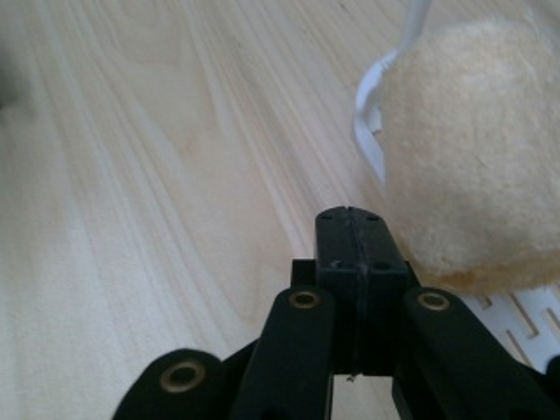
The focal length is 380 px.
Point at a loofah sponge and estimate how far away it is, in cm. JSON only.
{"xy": [504, 223], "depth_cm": 10.4}
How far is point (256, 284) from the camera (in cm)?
15.1
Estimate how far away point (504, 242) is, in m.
0.10
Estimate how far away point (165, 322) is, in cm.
14.6
